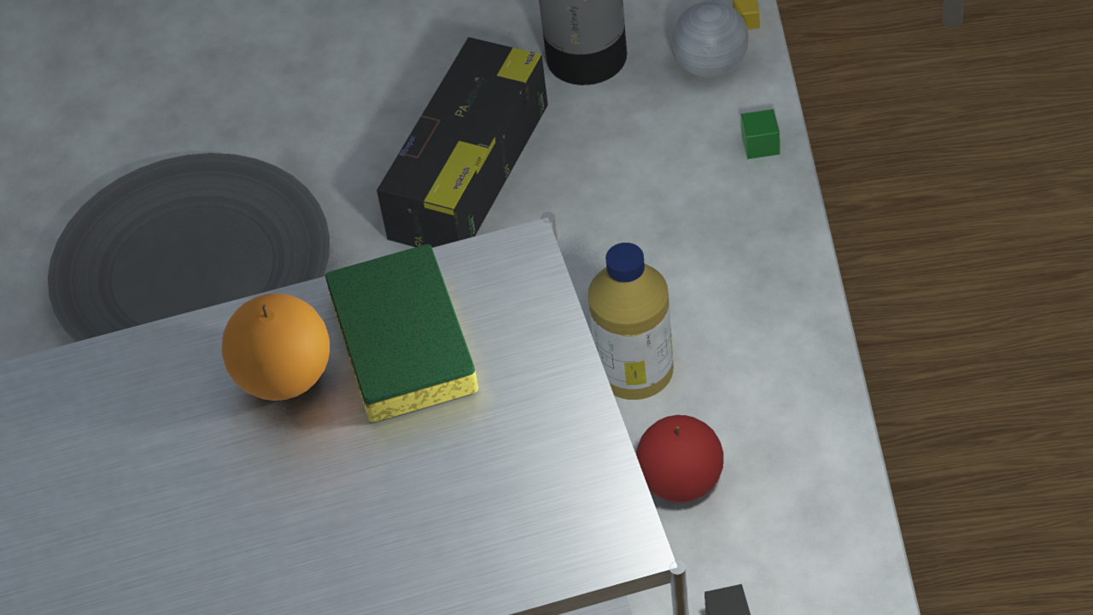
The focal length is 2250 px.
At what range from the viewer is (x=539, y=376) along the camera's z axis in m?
1.474

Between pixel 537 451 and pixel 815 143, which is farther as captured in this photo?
pixel 815 143

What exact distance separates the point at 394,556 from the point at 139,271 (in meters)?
0.664

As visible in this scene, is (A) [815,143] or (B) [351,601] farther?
(A) [815,143]

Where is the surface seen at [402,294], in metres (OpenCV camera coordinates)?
(-0.096, -0.009, 1.493)

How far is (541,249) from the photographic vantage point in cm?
154.2

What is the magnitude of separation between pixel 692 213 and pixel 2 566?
30.11 inches

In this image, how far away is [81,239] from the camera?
6.534 feet

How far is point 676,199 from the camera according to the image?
1.980m

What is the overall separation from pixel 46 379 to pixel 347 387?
0.206 metres

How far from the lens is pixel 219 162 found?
2.032 meters

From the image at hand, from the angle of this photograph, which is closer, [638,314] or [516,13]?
[638,314]

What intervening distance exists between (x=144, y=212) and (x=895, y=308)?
44.49 inches

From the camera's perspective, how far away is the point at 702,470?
1738mm

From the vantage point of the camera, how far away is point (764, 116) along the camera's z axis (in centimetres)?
199.3

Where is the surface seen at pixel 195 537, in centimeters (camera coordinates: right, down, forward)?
(-22.1, 14.5, 141.8)

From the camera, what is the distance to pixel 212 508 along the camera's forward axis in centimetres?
143.0
